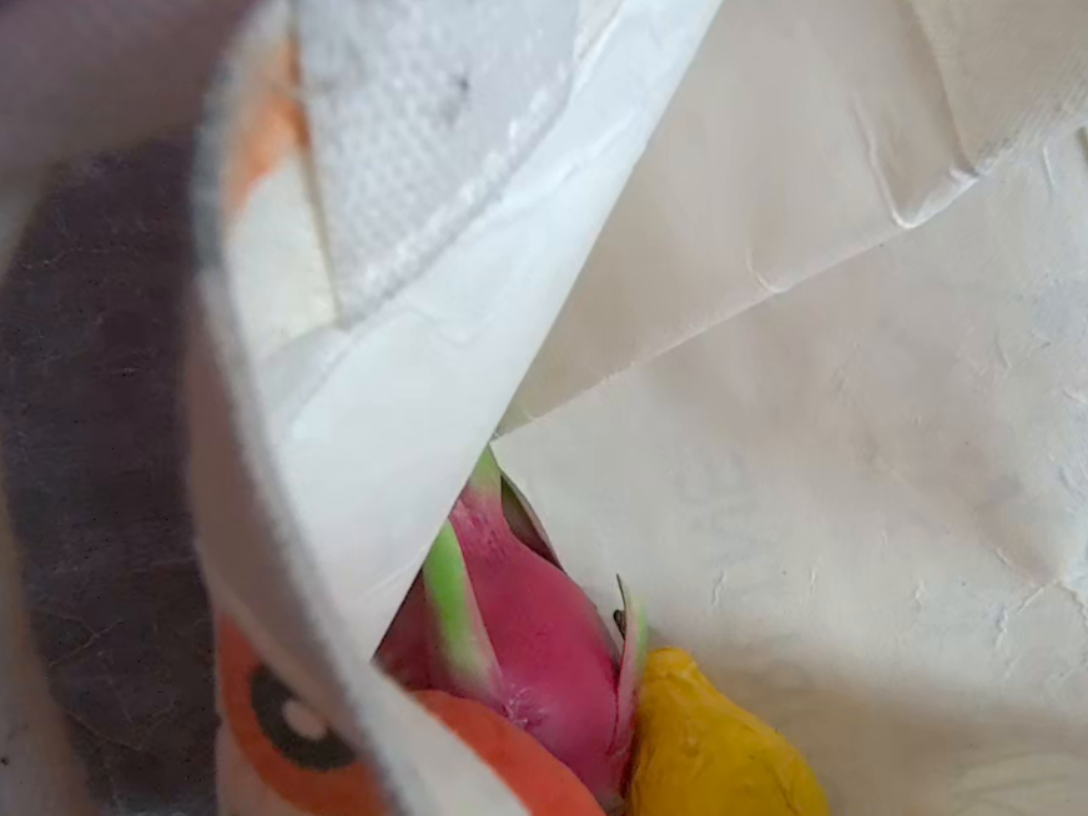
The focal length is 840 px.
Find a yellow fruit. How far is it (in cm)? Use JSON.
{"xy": [729, 814], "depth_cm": 24.2}
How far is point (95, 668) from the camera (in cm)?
26.2
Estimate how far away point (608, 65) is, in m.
0.090
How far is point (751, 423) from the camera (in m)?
0.284
